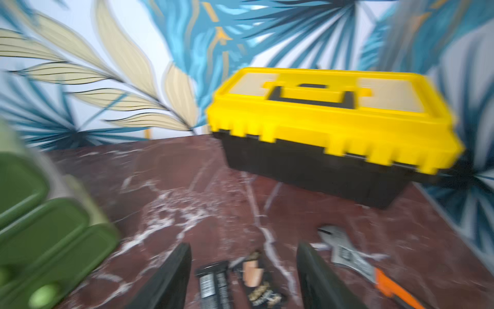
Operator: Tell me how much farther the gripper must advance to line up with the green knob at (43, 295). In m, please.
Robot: 0.076 metres
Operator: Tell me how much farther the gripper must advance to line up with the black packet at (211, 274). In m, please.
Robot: 0.097 metres
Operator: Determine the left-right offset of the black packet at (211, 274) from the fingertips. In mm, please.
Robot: left 49 millimetres
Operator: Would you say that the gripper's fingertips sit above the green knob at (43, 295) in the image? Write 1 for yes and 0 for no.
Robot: 1
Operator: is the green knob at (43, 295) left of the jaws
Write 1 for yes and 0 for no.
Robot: 1
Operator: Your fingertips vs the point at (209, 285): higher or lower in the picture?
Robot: higher
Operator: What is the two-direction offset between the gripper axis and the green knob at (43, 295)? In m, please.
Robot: left 0.294 metres; down 0.202 metres
